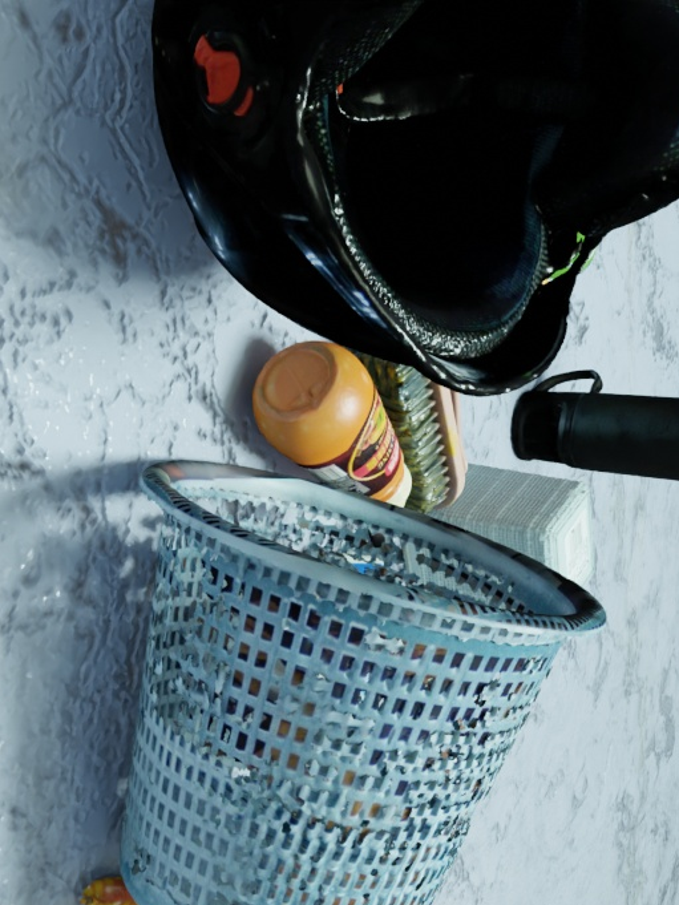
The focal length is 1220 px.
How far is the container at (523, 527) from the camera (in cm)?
85.8
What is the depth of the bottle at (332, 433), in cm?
70.1
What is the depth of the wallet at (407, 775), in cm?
88.5
